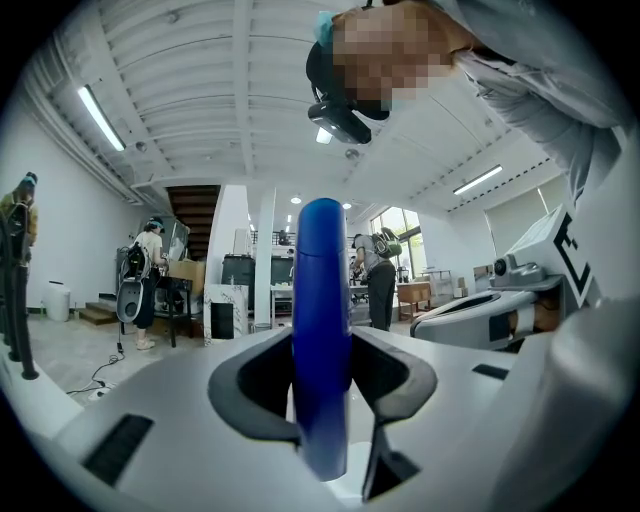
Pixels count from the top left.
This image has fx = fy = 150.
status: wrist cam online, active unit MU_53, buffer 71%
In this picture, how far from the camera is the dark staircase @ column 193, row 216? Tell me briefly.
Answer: That's 2.72 m.
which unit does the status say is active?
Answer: The active unit is MU_53.
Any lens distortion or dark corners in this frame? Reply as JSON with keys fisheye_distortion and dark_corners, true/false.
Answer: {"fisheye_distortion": true, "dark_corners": true}
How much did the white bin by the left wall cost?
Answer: I can't tell its price from a photo.
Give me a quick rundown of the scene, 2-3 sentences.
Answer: A gripper is holding a blue cylindrical object upright in a white-walled workshop, seen through a fisheye lens. Someone with a pixelated face and dark headgear leans in from the top right, and a few other people, some wearing packs, stand further back. There are also tables, boxes and stairs in the background.
